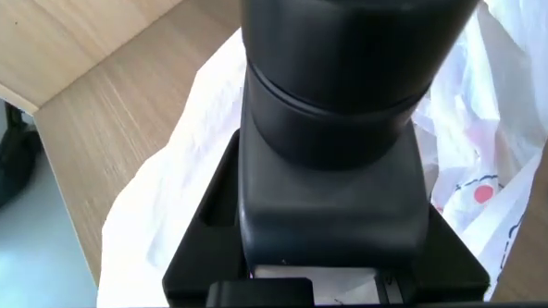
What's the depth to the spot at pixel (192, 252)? 3 in.
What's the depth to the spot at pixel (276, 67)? 2 in.
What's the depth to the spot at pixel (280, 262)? 3 in.
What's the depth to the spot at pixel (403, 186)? 3 in.
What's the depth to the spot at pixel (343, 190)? 3 in.
